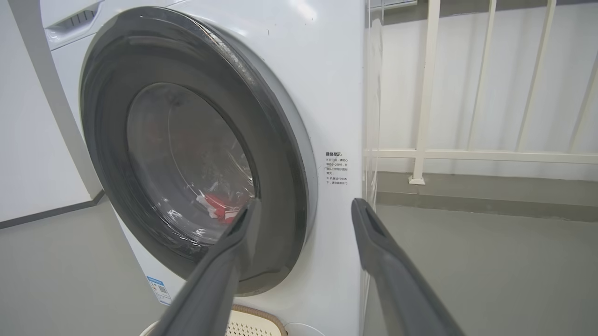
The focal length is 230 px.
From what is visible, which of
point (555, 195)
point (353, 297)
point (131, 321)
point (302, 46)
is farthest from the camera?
point (555, 195)

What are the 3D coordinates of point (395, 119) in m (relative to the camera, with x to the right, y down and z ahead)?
(0.395, -0.196, 0.932)

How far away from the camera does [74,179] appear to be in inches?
44.02

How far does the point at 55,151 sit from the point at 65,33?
3.398 feet

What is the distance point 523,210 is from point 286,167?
3.287 ft

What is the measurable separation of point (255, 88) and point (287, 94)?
4.9 centimetres

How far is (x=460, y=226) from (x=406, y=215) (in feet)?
0.598

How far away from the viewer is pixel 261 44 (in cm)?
27.8

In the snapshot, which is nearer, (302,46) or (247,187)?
(302,46)

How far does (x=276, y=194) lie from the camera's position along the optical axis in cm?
29.1

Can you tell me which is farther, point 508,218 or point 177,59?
point 508,218

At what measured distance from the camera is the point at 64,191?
1.118m

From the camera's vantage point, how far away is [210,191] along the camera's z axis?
471mm

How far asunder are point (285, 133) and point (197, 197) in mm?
323

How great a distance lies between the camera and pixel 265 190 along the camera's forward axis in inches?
11.82

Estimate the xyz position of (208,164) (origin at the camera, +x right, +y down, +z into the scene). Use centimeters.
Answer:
(-17.2, -0.7, 43.8)

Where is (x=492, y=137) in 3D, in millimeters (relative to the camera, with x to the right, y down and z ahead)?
(728, -113, 841)

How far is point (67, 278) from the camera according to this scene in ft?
2.501

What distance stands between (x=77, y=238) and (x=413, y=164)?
5.030 ft

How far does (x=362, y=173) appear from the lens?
0.289 meters

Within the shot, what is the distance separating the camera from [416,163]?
0.921m

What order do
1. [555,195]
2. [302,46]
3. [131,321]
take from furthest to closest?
[555,195] → [131,321] → [302,46]
